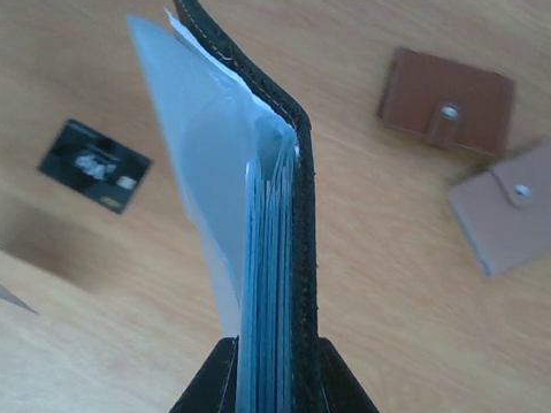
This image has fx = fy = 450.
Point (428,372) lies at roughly 35.5 centimeters from the camera.
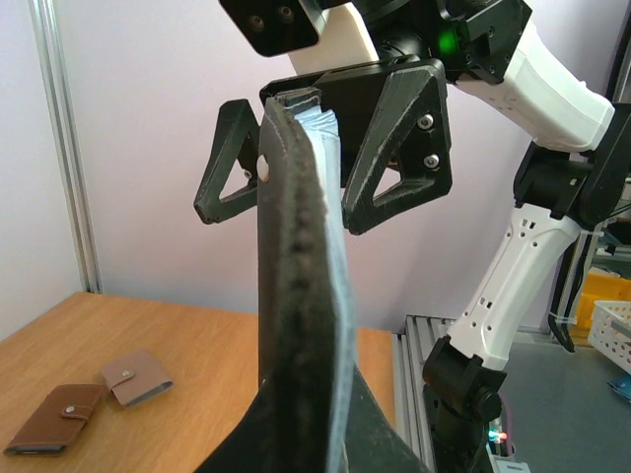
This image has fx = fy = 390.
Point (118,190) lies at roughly 81.3 centimeters from the camera.
